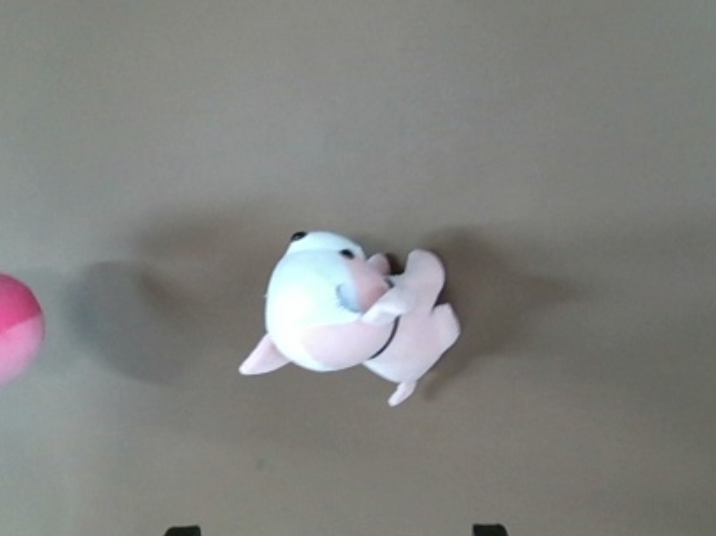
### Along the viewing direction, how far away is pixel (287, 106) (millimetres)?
705 millimetres.

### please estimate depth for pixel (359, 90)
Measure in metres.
0.654 metres.

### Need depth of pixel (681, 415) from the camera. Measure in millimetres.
532 millimetres.

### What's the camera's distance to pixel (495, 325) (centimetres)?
61.4 centimetres.

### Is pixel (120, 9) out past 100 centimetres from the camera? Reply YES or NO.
NO.

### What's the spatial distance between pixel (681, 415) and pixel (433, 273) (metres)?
0.238 metres.

